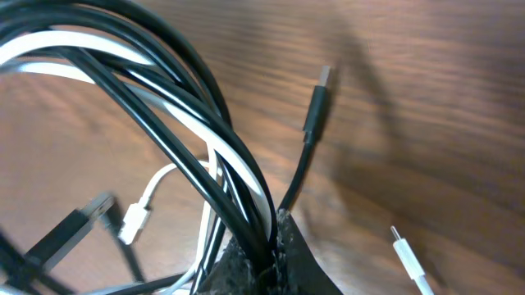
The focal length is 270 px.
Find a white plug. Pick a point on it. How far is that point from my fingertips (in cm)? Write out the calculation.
Where the fingertips would meet: pixel (259, 243), depth: about 9.5 cm
White plug: pixel (137, 214), depth: about 19.4 cm
Ahead = object depth - fingertip depth = 19.4 - 9.5 = 9.9 cm
Right of the fingertips: about -9.0 cm
Down from the fingertips: about 1.5 cm
Straight-line distance = sqrt(ahead^2 + right^2 + down^2) = sqrt(9.9^2 + (-9.0)^2 + 1.5^2) = 13.5 cm
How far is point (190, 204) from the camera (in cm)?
18.0
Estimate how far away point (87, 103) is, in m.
0.24
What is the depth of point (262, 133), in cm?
17.4
